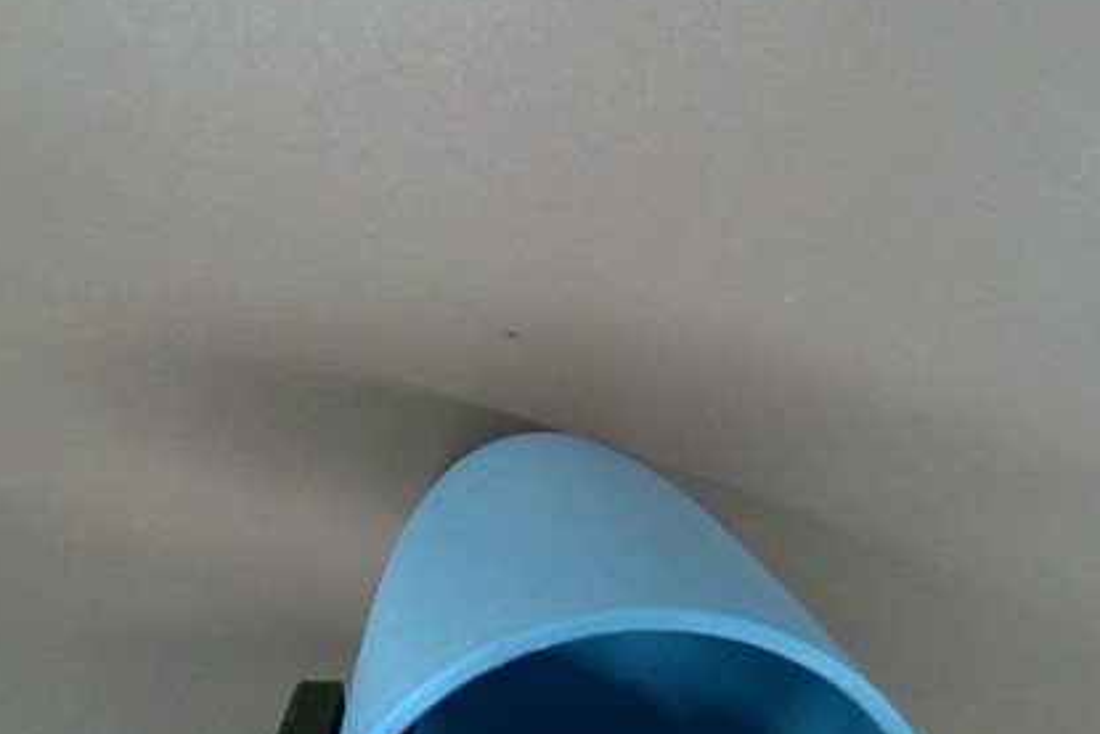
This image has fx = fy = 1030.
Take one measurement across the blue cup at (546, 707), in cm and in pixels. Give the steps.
Actual span ≈ 6.5 cm
Endpoints: (348, 707), (891, 707)
Span in pixels = 891 − 348 = 543 px
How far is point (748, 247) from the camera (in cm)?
20.6
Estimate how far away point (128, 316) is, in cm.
21.5
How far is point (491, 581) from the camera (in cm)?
13.4
